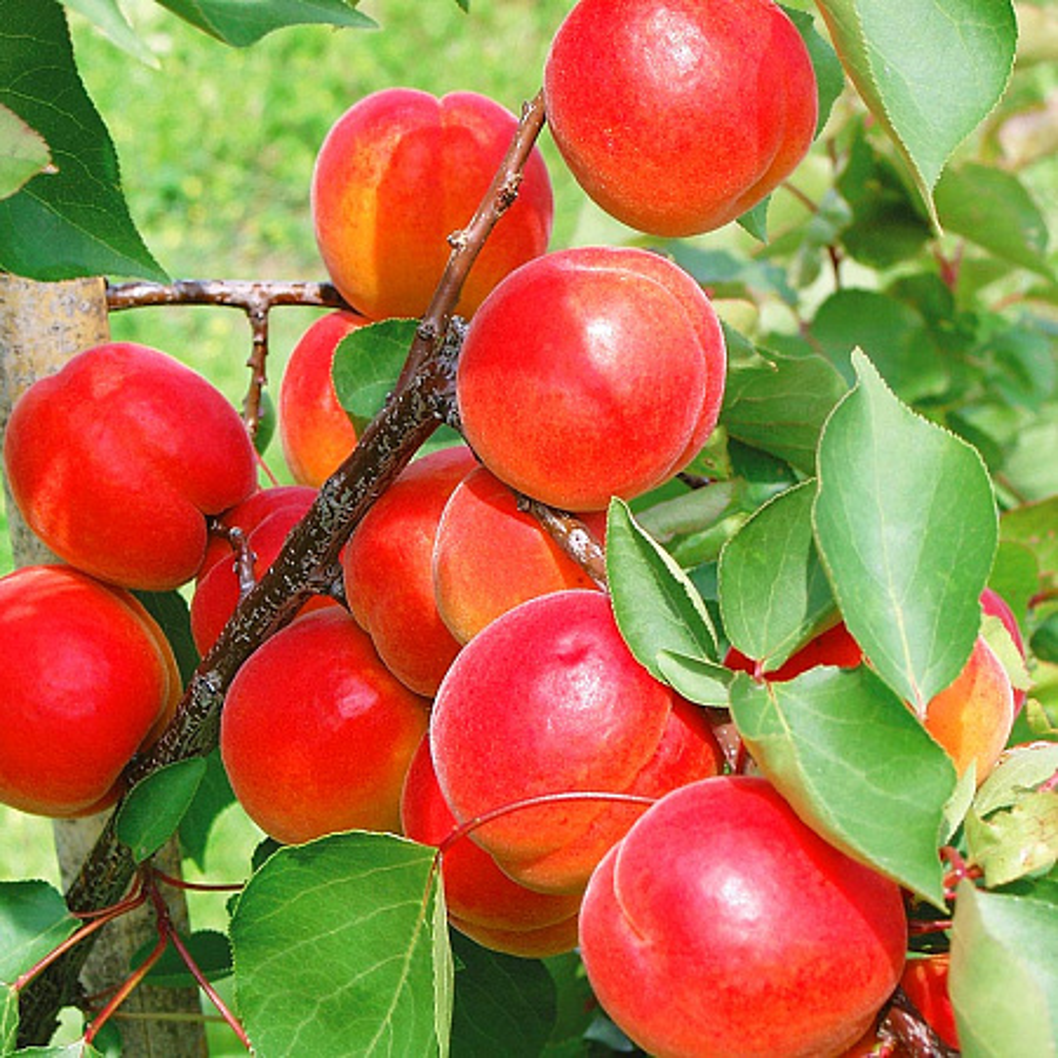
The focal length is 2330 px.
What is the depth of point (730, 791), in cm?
36.5
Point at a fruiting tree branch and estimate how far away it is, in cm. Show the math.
Location: (295, 560)
Endpoints: (19, 1040), (541, 95)
Size in the image = √((541 − 19)² + (1040 − 95)²) = 1080 px
Actual size ≈ 20.9 cm
Depth = focal length × actual size / size in the image = 2330 × 20.9 / 1080 = 45.1 cm
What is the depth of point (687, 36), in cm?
41.2
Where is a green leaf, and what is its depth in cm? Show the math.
Location: (904, 537)
Endpoints: (861, 353), (922, 711)
Size in the image = √((922 − 861)² + (711 − 353)²) = 363 px
Actual size ≈ 5.8 cm
Depth = focal length × actual size / size in the image = 2330 × 5.8 / 363 = 37.2 cm
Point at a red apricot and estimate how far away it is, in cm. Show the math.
Location: (560, 737)
Endpoints: (553, 892), (565, 591)
Size in the image = √((565 − 553)² + (892 − 591)²) = 301 px
Actual size ≈ 5.0 cm
Depth = focal length × actual size / size in the image = 2330 × 5.0 / 301 = 38.7 cm
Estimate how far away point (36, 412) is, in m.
0.508
